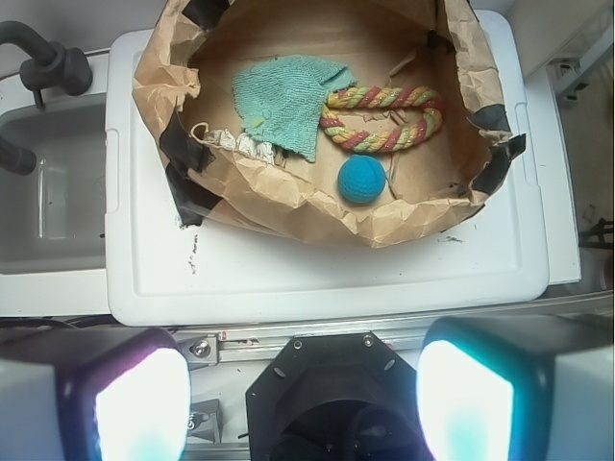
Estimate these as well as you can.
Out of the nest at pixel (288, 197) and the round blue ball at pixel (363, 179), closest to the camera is the nest.
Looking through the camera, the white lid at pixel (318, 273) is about 0.282 m away.
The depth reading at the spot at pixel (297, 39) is 0.298 m.
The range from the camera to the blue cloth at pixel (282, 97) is 0.284 m.
